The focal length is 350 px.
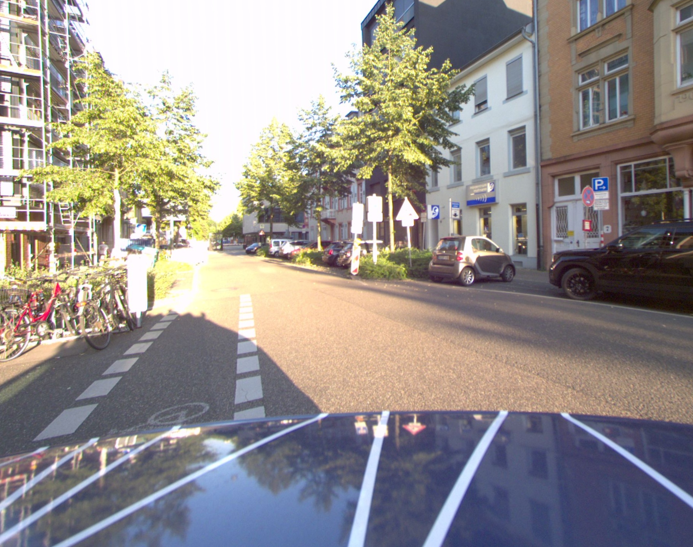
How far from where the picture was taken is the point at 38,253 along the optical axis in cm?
2007

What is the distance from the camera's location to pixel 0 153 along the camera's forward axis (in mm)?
15170

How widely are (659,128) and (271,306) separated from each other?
37.2ft

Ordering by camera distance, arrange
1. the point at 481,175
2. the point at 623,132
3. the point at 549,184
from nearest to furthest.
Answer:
the point at 623,132, the point at 549,184, the point at 481,175

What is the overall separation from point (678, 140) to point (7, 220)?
23456mm

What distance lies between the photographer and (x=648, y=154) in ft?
31.7

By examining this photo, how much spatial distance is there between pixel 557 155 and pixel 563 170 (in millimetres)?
668

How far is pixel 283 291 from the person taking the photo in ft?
37.1

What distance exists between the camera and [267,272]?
18051mm

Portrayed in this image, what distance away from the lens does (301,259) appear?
23588 mm

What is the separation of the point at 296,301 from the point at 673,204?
49.7ft

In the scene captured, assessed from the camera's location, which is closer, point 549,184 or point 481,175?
point 549,184

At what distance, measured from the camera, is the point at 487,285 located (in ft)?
37.1

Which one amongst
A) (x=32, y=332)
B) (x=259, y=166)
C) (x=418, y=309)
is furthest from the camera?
(x=259, y=166)

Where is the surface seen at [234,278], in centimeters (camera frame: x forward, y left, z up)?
(1609, 479, -15)

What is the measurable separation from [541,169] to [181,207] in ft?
68.1

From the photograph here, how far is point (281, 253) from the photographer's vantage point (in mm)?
29148

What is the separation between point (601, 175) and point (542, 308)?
7.38 meters

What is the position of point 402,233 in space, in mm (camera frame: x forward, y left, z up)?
(25495, -4261, 2966)

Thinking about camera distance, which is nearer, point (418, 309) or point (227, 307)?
point (418, 309)

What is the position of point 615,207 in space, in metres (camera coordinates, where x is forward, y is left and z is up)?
(10.85, -9.25, 2.24)

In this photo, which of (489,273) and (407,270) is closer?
(489,273)

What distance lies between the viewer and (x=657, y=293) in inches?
234
